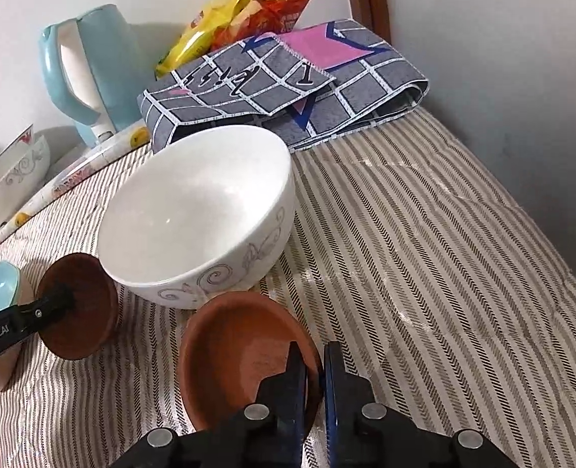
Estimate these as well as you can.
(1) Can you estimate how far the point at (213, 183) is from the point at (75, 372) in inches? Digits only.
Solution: 6.8
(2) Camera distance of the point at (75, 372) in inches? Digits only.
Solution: 6.9
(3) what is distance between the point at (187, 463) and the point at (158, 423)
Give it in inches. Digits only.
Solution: 4.3
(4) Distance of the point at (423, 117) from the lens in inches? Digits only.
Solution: 10.3
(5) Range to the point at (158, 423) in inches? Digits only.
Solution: 5.5
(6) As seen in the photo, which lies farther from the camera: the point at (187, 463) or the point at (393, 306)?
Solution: point at (393, 306)
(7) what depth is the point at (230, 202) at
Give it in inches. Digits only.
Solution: 7.9
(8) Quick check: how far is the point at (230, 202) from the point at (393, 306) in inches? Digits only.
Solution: 4.7
